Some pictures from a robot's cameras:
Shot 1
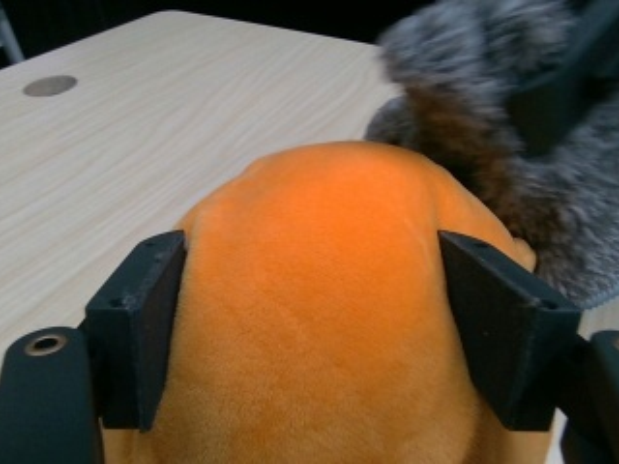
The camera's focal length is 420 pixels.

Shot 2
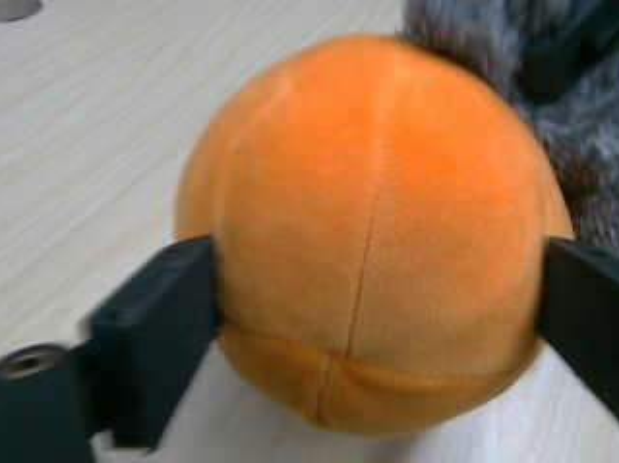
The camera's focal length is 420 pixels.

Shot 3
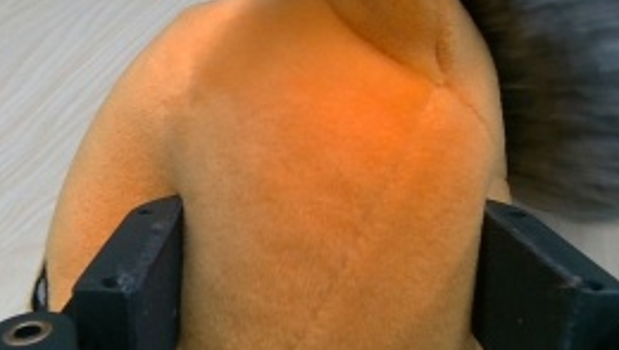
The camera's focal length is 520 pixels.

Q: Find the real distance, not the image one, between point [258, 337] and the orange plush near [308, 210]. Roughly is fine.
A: 2 centimeters
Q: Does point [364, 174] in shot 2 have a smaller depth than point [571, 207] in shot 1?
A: yep
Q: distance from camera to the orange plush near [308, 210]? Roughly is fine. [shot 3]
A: 8 centimeters
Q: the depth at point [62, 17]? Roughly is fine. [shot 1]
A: 168 centimeters
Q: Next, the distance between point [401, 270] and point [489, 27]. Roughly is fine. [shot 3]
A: 6 centimeters
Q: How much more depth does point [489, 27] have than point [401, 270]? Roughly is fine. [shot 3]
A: 3 centimeters
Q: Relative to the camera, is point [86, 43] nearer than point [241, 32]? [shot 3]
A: nope
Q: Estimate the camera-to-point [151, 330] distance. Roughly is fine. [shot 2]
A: 6 centimeters
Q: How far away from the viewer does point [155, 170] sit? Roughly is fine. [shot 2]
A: 24 centimeters
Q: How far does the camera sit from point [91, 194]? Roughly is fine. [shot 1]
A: 26 centimeters
